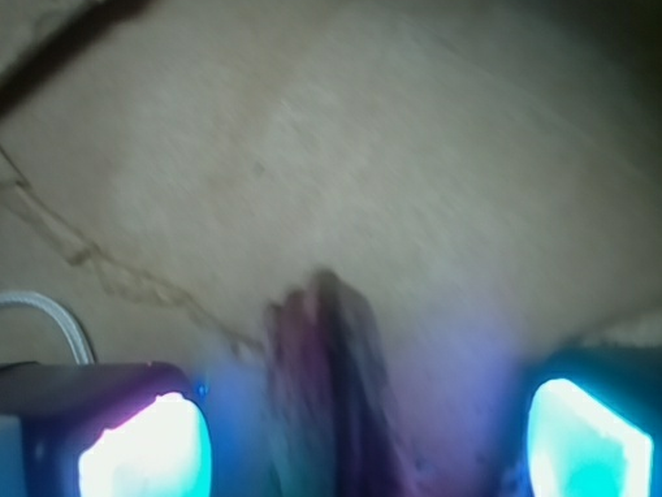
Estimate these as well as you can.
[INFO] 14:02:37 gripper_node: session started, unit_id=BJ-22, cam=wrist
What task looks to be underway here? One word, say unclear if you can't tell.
Unclear
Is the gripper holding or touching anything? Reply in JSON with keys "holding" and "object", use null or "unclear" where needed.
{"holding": "unclear", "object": "dark, blurry elongated item between the fingers"}
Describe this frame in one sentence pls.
A blurry wrist-camera view of a dull beige-grey surface with a crack-like line on the left, a pale cord, a dark elongated shape at bottom centre, and two glowing cyan-white lit parts in the lower corners.
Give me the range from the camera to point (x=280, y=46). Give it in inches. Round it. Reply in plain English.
That's 3 inches.
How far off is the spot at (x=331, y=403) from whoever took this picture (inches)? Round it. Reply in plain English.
The depth is 3 inches.
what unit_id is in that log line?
Unit ID is BJ-22
